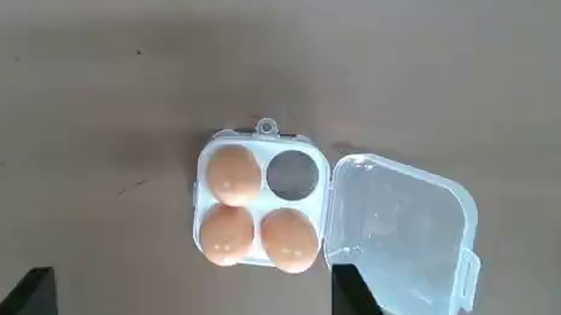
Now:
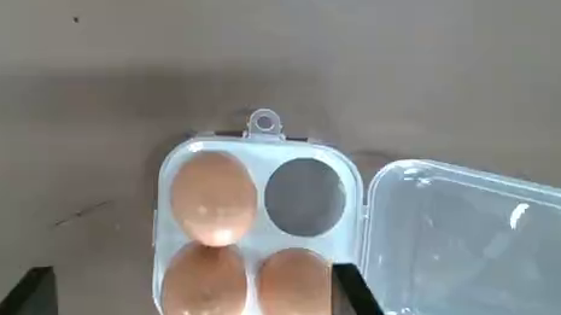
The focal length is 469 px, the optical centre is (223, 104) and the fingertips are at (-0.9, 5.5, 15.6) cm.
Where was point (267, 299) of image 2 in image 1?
[266, 239]
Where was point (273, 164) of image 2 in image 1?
[272, 154]
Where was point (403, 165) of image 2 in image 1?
[354, 157]
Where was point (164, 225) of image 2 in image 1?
[202, 193]
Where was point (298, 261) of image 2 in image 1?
[287, 216]
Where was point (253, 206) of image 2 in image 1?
[259, 181]
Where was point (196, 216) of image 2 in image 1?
[222, 187]
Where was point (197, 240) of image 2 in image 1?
[222, 202]
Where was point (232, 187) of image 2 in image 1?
[245, 169]
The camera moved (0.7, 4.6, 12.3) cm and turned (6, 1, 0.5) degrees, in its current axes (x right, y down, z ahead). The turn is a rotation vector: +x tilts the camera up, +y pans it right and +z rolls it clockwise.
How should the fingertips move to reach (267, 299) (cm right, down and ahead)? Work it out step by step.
Same point in image 1: (266, 239)
Lens distortion: small
With the camera's turn undone = (266, 239) rotated by (-6, -1, -0.5) degrees = (261, 293)
Shift in x = 261 - 267 = -6 px, too small to triangulate
Depth by eye: about 22.8 cm
Right of the camera = (x - centre x) * depth / focal length = (267 - 223) * 22.8 / 469 = 2.1 cm
Down from the camera = (y - centre y) * depth / focal length = (299 - 104) * 22.8 / 469 = 9.5 cm
Offset = (right, down, depth) - fingertips = (2.1, 9.5, 22.8) - (-0.9, 5.5, 15.6) = (3.0, 4.0, 7.2) cm
Between the fingers? no
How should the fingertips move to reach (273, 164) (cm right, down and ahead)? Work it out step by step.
Same point in image 1: (272, 154)
Lens distortion: small
With the camera's turn undone = (272, 154) rotated by (-6, -1, -0.5) degrees = (265, 204)
Shift in y = 204 - 164 = 40 px
Pixels from centre = 204 - 104 = 100 px
Depth = (focal length * move down - pixels from centre * move ahead) / shift = (469 * 4.6 - 100 * 12.3) / 40 = (2157.4 - 1230) / 40 = 927.4 / 40 = 23.2 cm
Right of the camera = (x - centre x) * depth / focal length = (273 - 223) * 23.2 / 469 = 2.5 cm
Down from the camera = (y - centre y) * depth / focal length = (164 - 104) * 23.2 / 469 = 3.0 cm
Offset = (right, down, depth) - fingertips = (2.5, 3.0, 23.2) - (-0.9, 5.5, 15.6) = (3.4, -2.5, 7.6) cm
Between the fingers? no
